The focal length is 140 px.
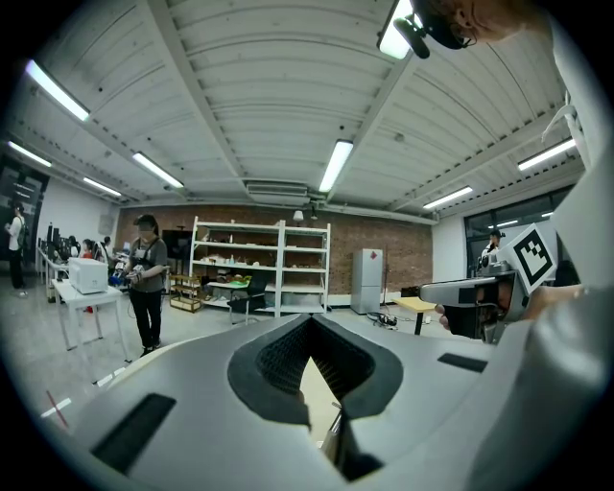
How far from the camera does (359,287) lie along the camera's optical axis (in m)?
3.130

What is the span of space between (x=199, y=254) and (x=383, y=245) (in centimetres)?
480.4

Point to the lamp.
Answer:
[333, 437]

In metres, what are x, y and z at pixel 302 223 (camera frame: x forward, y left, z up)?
(3.552, 0.130, 0.497)

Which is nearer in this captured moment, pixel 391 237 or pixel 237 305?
pixel 237 305

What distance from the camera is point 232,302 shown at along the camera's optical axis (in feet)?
6.720

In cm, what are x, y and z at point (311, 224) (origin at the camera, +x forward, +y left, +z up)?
(357.8, -8.5, 47.7)

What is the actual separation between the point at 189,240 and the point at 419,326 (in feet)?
14.946

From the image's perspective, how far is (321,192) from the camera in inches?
127.61

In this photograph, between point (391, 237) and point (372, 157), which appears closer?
point (372, 157)

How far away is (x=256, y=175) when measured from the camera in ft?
8.863

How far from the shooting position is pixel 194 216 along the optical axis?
10.637 ft

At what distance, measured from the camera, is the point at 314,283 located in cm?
333.7

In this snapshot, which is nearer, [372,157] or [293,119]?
[293,119]

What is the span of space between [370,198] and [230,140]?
3.262 meters

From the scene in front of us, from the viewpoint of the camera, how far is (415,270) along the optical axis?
12.424ft

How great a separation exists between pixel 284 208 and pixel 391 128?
2.777 meters

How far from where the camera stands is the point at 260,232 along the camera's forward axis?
10.931 feet
